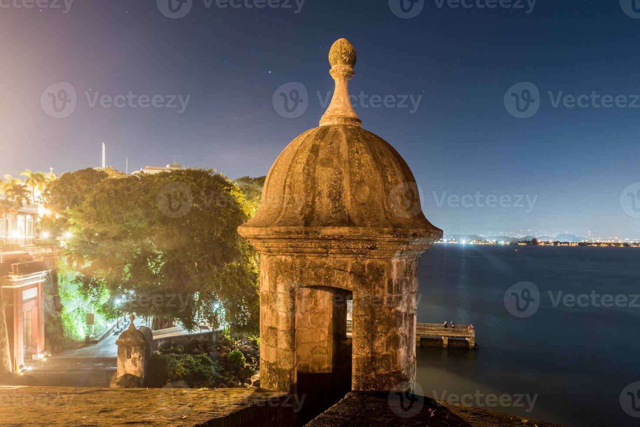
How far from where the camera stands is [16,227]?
41656 millimetres

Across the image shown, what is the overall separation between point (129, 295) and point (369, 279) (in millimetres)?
16400

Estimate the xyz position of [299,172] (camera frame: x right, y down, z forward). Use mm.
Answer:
(-205, -422, 4180)

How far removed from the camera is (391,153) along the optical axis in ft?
14.5

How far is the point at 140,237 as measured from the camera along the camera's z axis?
17312 mm

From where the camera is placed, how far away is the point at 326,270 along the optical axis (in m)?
3.95

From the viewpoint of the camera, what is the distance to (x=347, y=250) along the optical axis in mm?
3838

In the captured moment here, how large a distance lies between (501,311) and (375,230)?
48430 mm

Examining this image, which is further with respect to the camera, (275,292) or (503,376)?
(503,376)

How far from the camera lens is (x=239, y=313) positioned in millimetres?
17234

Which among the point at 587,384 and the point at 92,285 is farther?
the point at 587,384

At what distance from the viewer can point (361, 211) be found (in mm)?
3934

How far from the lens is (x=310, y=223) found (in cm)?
387

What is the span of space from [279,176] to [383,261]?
1394 mm

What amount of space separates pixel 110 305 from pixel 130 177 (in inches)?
232

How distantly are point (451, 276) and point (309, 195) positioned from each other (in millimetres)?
81122

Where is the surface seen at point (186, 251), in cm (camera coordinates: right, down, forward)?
(-569, 162, 1738)

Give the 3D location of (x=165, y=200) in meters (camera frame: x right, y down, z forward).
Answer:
(-6.61, -0.55, 17.48)

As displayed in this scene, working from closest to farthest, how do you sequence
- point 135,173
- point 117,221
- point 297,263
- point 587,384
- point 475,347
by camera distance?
point 297,263
point 117,221
point 587,384
point 475,347
point 135,173

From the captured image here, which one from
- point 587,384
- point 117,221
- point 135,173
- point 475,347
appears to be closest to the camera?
point 117,221

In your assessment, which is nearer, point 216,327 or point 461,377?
point 216,327

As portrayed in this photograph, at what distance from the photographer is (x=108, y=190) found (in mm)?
18016

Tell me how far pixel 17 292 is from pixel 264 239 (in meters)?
17.5
